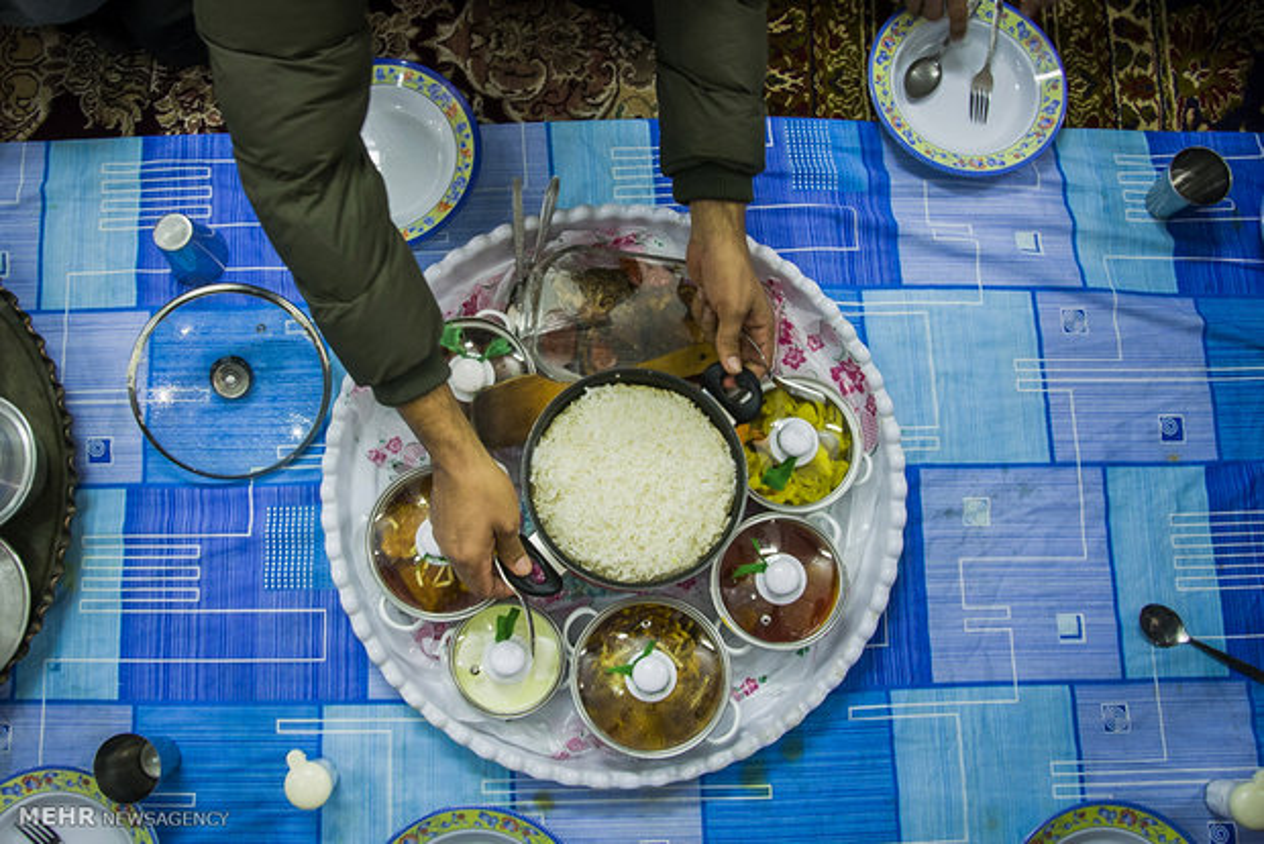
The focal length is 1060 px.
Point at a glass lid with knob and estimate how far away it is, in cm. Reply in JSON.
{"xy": [229, 382], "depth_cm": 128.8}
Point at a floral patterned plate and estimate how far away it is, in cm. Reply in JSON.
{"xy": [753, 671], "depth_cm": 122.0}
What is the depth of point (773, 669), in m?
1.220
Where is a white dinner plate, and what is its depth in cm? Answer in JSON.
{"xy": [420, 145], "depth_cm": 134.5}
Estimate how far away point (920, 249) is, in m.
1.375
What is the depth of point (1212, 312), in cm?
138.6
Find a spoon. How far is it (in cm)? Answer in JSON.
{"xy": [1177, 635], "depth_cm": 128.7}
